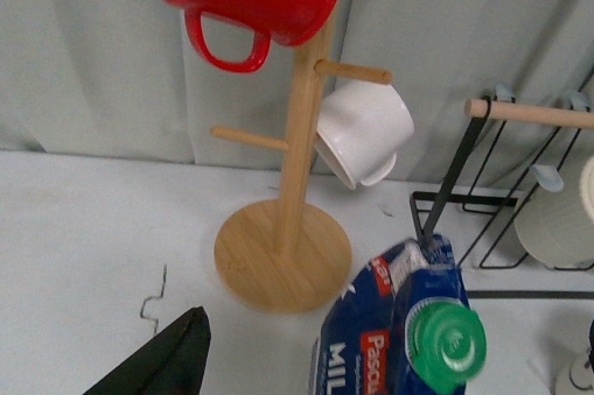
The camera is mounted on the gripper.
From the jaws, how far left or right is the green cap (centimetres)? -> 2.8 cm to the right
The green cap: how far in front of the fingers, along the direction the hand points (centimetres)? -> 5.1 cm
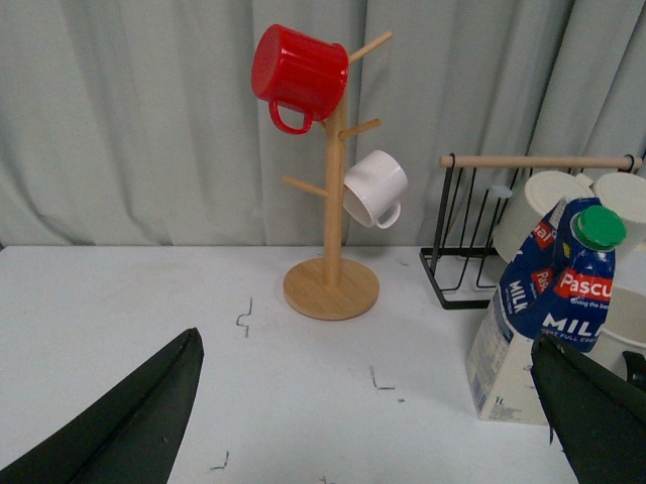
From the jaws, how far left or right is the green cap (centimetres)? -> 17.8 cm to the right
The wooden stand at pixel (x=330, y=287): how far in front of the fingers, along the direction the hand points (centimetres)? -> 34.9 cm
